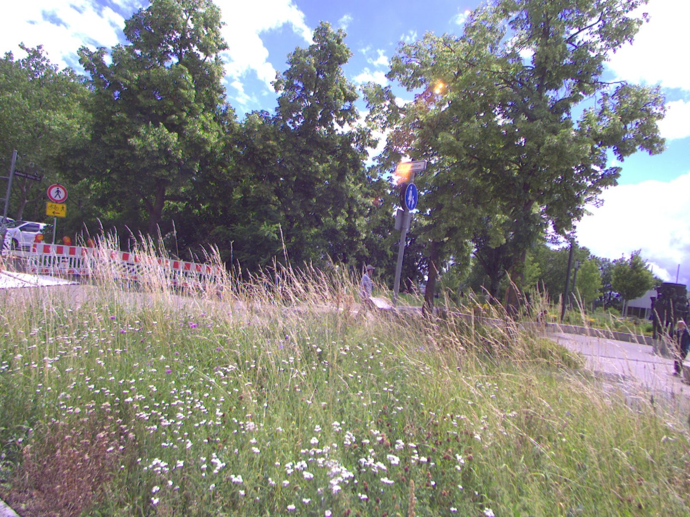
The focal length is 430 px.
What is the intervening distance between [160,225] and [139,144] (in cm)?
461

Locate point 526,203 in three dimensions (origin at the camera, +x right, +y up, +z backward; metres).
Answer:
(5.23, 1.51, -12.38)

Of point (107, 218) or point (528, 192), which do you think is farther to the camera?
point (107, 218)

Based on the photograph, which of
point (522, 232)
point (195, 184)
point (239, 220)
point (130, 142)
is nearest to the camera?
point (522, 232)

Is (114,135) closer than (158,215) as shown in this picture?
Yes

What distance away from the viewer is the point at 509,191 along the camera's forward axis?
12.2 metres

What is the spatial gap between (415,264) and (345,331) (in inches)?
1788

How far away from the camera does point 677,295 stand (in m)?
20.3

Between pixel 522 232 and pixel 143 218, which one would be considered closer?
pixel 522 232

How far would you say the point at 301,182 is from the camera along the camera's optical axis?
60.9 ft

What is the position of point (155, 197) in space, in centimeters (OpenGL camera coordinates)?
(-956, 294, -2149)

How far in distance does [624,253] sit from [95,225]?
34946mm

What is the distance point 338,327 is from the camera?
5.13 m

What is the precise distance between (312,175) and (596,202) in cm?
1744

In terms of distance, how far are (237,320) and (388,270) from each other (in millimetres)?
47161

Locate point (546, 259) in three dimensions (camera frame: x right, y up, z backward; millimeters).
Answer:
(34545, -234, -73353)

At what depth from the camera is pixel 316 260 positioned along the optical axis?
22.1m

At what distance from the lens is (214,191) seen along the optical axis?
17149 mm

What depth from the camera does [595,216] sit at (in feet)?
42.5

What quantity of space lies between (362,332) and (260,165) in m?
14.3

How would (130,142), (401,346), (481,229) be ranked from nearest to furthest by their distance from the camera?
(401,346), (481,229), (130,142)

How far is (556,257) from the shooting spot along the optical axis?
71.2 metres

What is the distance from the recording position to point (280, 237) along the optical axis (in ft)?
59.1
